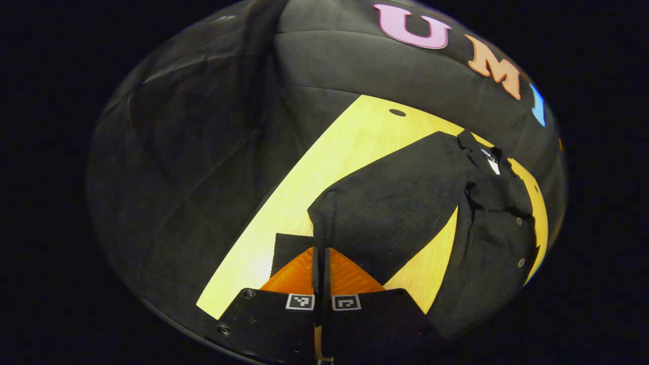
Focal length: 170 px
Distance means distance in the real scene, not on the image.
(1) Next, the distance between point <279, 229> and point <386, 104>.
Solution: 20.3 inches
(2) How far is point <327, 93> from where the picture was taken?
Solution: 22.0 inches
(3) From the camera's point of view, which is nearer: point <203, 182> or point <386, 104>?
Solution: Point <203, 182>
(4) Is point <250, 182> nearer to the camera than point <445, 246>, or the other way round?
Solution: Point <445, 246>
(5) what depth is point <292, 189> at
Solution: 7.2 inches
